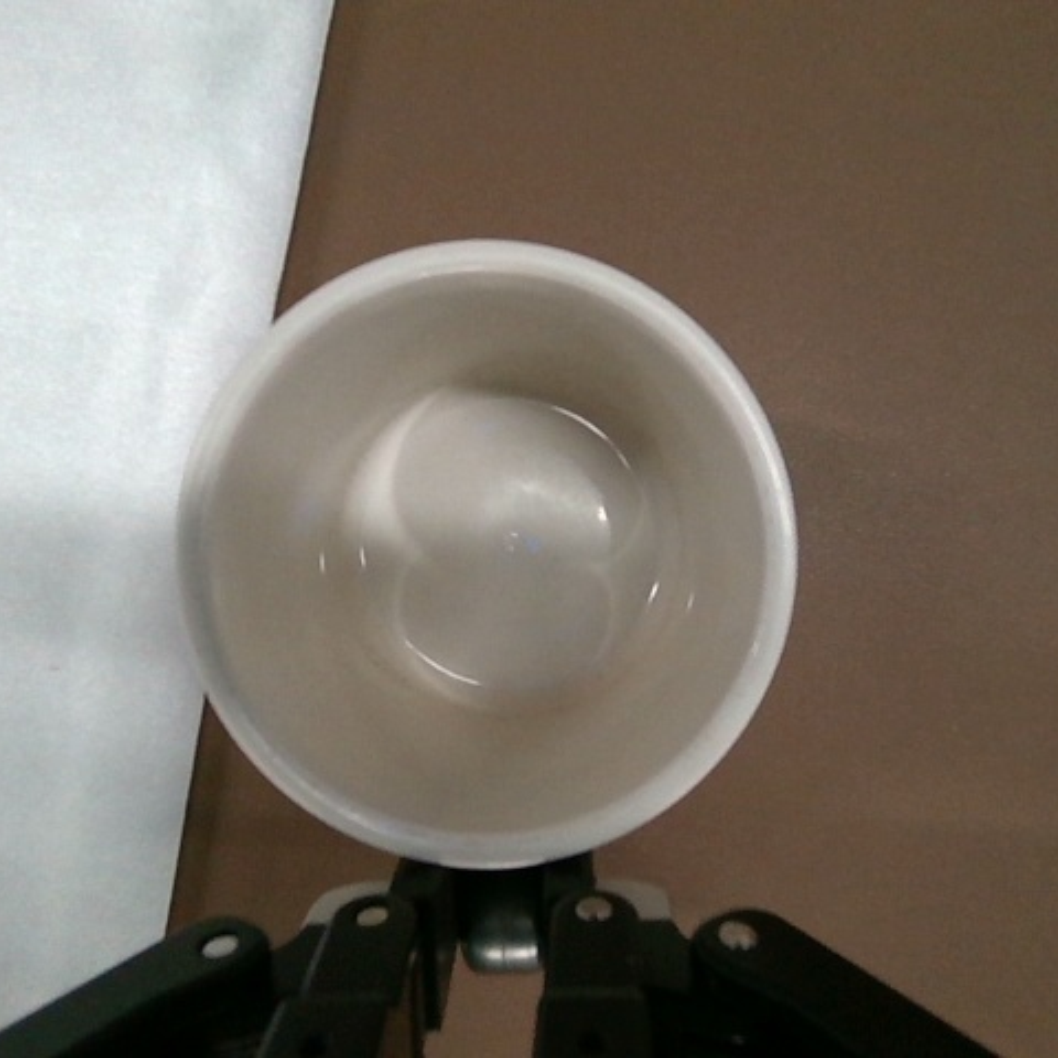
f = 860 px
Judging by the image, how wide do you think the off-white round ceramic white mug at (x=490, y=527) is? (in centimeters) It measures about 9.5 cm.
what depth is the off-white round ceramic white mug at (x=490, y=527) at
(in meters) It's about 0.196 m away.
